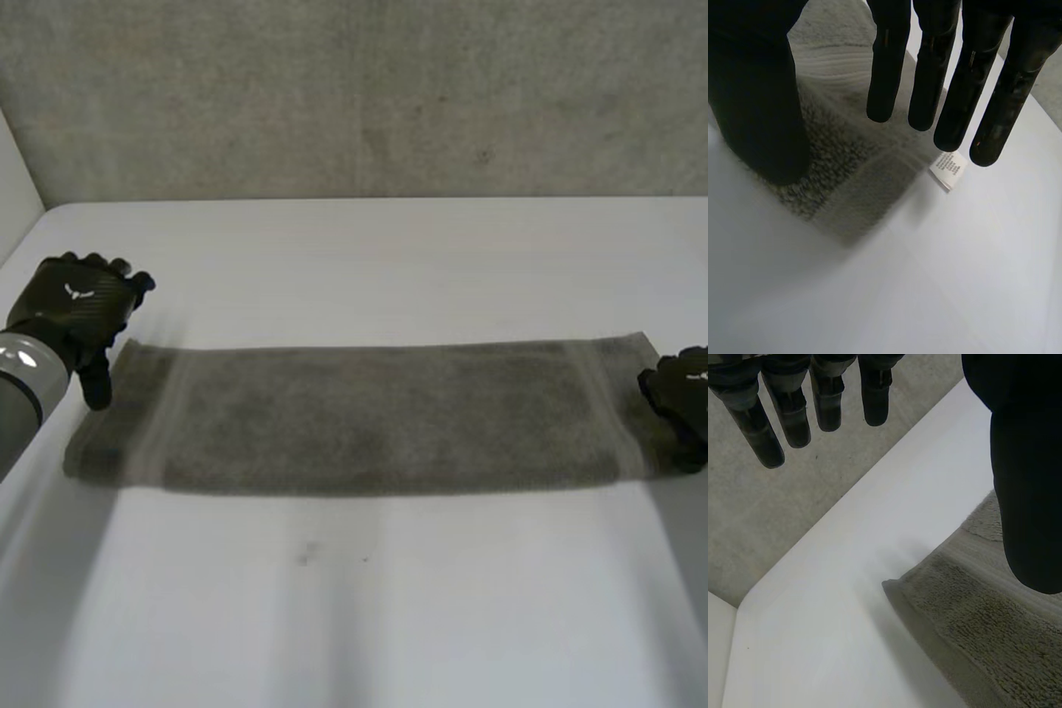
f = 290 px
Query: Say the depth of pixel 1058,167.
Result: 17.6 in
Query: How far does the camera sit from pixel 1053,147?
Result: 19.3 in
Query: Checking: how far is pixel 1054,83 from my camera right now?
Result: 21.9 in
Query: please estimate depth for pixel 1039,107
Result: 22.5 in
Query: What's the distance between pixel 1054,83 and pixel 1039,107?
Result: 2.0 in
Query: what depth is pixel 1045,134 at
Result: 19.6 in
